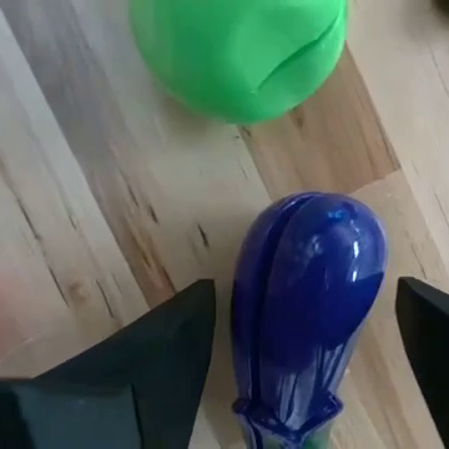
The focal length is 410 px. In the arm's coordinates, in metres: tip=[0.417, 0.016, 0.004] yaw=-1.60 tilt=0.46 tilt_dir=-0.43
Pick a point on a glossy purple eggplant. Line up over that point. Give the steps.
Glossy purple eggplant: at (306, 299)
Spot straight below the gripper: (311, 296)
Error right in the image ≈ -0.008 m
Error up in the image ≈ 0.002 m
Image right, in the arm's axes = (cos(yaw), sin(yaw)) = (cos(-1.60), sin(-1.60)) = (-0.029, -1.000)
Image up, in the arm's axes = (-sin(yaw), cos(yaw)) = (1.000, -0.029)
Move = error right · image right + error up · image up = -0.008 · (-0.029, -1.000) + 0.002 · (1.000, -0.029) = (0.002, 0.008) m
New position = tip + move = (0.417, 0.016) + (0.002, 0.008) = (0.419, 0.024) m
Distance to move = √(0.002² + 0.008²) = 0.008 m
Lined up to begin with (within 0.02 m)? 0.008 < 0.02, so yes
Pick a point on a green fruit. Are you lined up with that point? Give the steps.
Green fruit: at (237, 51)
Spot straight below the gripper: (311, 296)
Error right in the image ≈ -0.024 m
Error up in the image ≈ 0.051 m
Image right, in the arm's axes = (cos(yaw), sin(yaw)) = (cos(-1.60), sin(-1.60)) = (-0.029, -1.000)
Image up, in the arm's axes = (-sin(yaw), cos(yaw)) = (1.000, -0.029)
Move = error right · image right + error up · image up = -0.024 · (-0.029, -1.000) + 0.051 · (1.000, -0.029) = (0.052, 0.023) m
New position = tip + move = (0.417, 0.016) + (0.052, 0.023) = (0.469, 0.039) m
Distance to move = √(0.052² + 0.023²) = 0.057 m
Lined up (within 0.02 m)? 0.057 ≥ 0.02, so no
